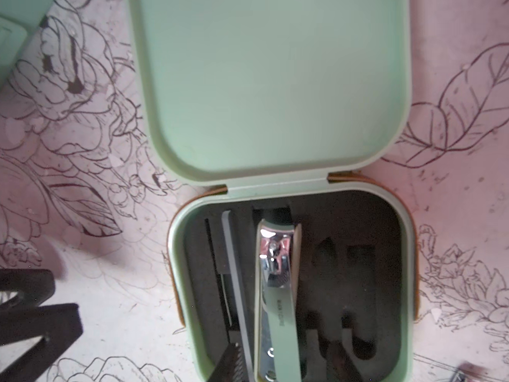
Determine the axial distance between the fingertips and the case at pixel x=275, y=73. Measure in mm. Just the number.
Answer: 53
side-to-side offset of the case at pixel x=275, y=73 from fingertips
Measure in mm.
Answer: 4 left
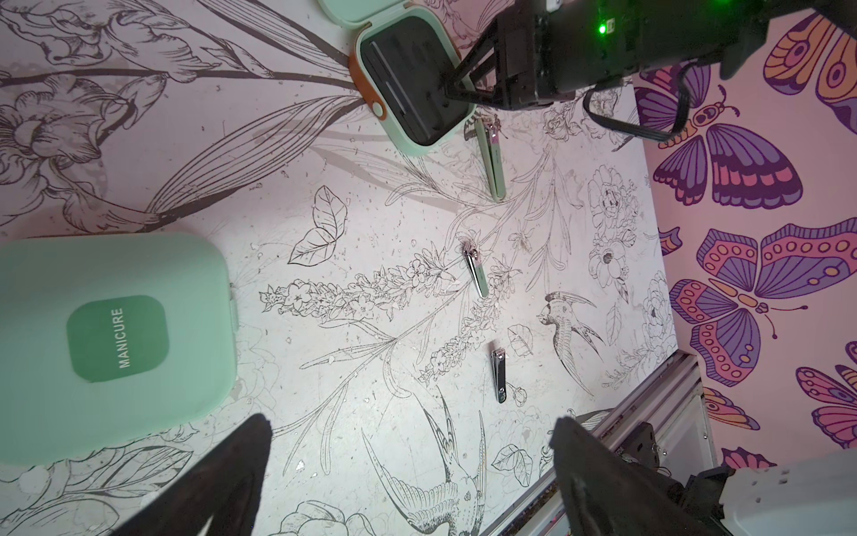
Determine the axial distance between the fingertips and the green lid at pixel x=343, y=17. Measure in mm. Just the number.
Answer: 241
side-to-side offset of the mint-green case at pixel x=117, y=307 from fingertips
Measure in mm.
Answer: 162 left
